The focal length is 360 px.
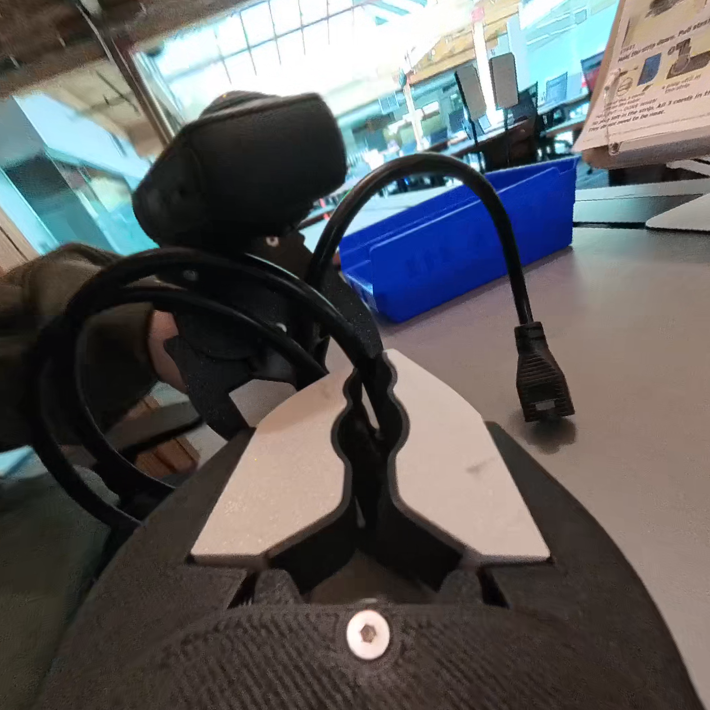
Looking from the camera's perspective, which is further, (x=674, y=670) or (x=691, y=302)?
(x=691, y=302)

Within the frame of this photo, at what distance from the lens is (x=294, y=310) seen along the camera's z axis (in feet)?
0.56

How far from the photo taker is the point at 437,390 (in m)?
0.10

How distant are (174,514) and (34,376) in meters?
0.11

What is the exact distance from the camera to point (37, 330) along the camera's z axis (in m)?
0.23

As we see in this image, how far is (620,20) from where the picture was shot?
40.7 cm

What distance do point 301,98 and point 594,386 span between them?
24.8 centimetres

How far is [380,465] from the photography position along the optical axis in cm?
15.4

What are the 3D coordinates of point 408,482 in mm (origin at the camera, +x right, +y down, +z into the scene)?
(11, 28, 75)

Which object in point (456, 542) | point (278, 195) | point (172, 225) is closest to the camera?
point (456, 542)

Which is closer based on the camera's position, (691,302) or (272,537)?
(272,537)

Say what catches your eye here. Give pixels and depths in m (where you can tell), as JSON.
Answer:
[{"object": "ribbed connector", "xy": [541, 382], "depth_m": 0.215}, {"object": "black power cord", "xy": [482, 184]}, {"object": "blue bin", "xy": [474, 240], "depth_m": 0.452}, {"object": "grey table", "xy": [684, 394], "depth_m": 0.210}]

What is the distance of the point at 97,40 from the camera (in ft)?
14.04

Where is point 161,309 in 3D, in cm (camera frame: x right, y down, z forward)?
(-8.1, -1.8, 15.7)

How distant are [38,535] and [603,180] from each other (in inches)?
183.80

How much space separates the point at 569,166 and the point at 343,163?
0.48 meters

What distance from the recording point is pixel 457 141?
437.4 centimetres

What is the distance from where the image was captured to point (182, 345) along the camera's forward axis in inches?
6.16
